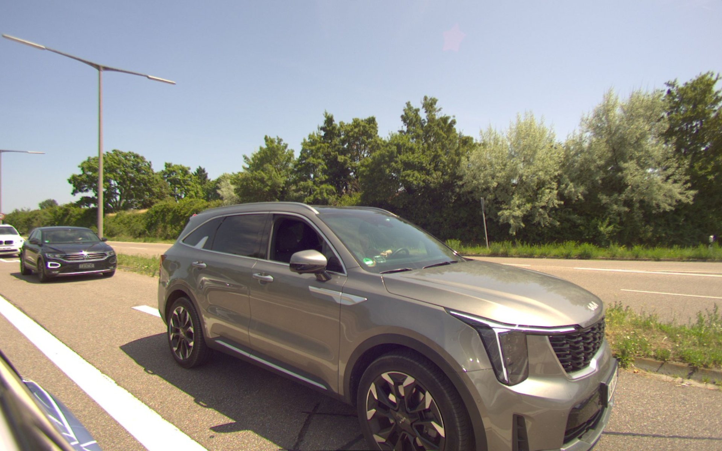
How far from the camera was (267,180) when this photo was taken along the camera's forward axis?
29.5m

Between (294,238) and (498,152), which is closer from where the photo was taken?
(294,238)

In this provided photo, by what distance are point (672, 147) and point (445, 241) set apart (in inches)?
856

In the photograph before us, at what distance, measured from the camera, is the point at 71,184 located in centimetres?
5660

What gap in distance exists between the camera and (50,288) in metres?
9.62

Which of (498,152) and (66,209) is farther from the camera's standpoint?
(66,209)

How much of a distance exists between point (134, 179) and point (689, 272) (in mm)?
67462

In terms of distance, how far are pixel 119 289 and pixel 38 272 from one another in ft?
11.9

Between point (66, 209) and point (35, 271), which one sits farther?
point (66, 209)

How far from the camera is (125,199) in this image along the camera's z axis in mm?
60564

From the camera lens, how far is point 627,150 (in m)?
20.3

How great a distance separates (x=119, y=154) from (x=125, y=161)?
135cm

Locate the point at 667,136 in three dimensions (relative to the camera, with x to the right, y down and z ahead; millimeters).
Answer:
(17878, -4911, 21489)

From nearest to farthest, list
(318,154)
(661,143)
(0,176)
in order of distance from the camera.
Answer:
1. (661,143)
2. (318,154)
3. (0,176)

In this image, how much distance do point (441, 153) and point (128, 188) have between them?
54.8 m

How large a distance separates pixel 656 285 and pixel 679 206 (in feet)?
50.9

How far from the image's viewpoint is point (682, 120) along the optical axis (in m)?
20.8

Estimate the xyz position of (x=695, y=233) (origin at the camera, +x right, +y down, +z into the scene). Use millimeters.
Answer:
(18372, 467, 20239)

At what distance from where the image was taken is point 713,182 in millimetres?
20068

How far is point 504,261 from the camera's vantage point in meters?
3.32

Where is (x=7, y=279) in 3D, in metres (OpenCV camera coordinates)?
(-10.41, 1.62, 11.24)

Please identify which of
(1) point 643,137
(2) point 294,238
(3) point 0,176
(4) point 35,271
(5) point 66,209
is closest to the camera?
(2) point 294,238

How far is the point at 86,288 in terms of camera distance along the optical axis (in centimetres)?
945
